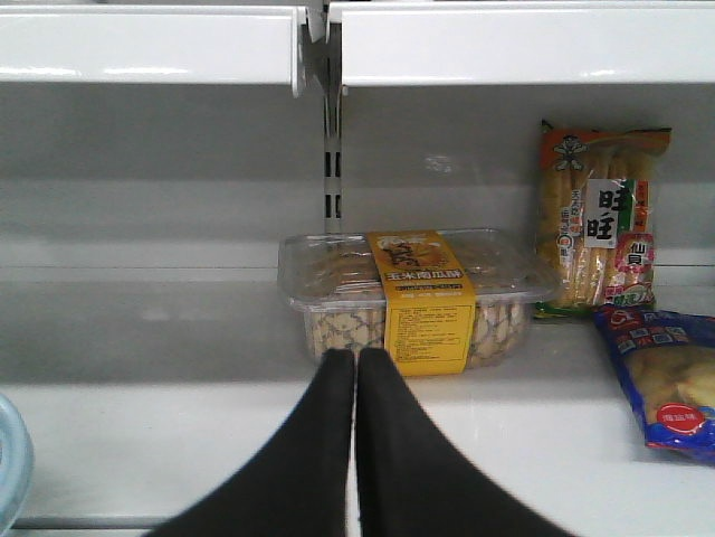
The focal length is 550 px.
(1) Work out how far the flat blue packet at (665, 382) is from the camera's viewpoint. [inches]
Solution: 16.9 in.
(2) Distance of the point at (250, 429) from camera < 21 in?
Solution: Yes.
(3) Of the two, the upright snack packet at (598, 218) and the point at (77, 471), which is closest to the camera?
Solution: The point at (77, 471).
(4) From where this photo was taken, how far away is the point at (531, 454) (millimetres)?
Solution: 404 mm.
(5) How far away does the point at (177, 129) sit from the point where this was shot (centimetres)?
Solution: 60.5 cm.
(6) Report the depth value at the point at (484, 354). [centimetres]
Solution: 48.2 cm.
